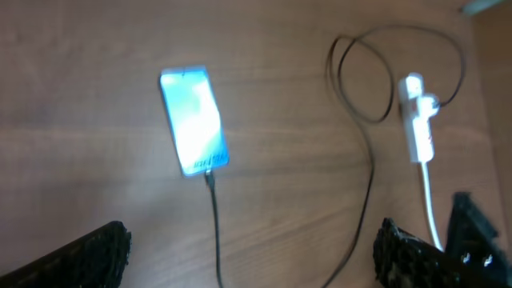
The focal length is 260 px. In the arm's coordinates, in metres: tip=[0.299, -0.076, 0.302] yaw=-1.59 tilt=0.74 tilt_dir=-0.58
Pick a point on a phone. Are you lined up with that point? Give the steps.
Phone: pixel (187, 93)
Going straight down, the gripper lands at: (159, 196)
Offset right in the image ~ 0.029 m
Offset up in the image ~ 0.157 m
Image right, in the arm's axes = (cos(yaw), sin(yaw)) = (cos(-1.59), sin(-1.59)) = (-0.019, -1.000)
Image up, in the arm's axes = (-sin(yaw), cos(yaw)) = (1.000, -0.019)
Move = offset right * image right + offset up * image up = 0.029 * (-0.019, -1.000) + 0.157 * (1.000, -0.019) = (0.156, -0.032) m
Goal = tip + move = (0.299, -0.076) + (0.156, -0.032) = (0.455, -0.108) m
Length of the move = sqrt(0.156**2 + (-0.032)**2) = 0.159 m
Lined up (within 0.02 m)? 0.159 >= 0.02, so no
